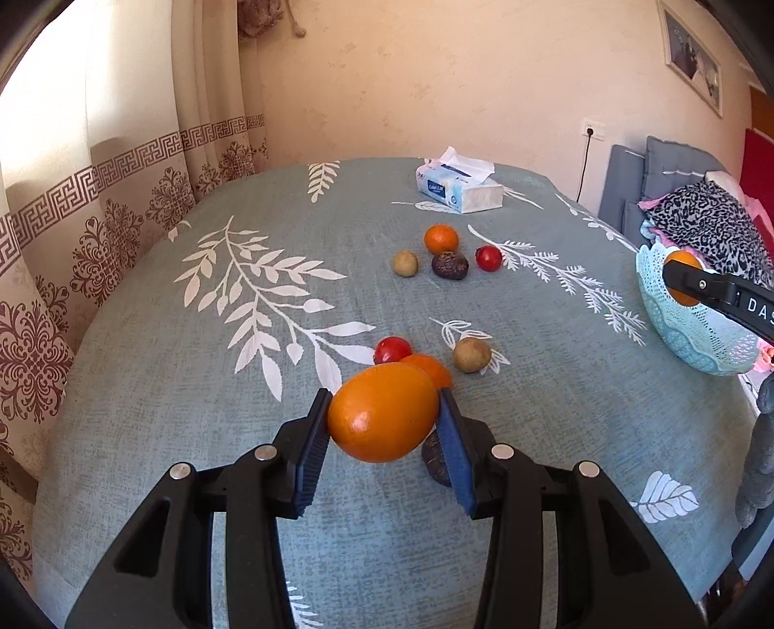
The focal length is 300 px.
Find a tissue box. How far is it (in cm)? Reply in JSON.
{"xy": [460, 187], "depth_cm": 39.6}
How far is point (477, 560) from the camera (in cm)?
11.6
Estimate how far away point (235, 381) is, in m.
0.206
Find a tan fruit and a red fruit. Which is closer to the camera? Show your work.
Tan fruit: pixel (472, 354), depth ≈ 20.3 cm
Red fruit: pixel (489, 258), depth ≈ 30.2 cm
Compare the depths: 20.3 < 30.2
Answer: tan fruit
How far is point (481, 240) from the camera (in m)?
0.361
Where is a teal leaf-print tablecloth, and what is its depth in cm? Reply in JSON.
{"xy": [193, 387], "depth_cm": 19.8}
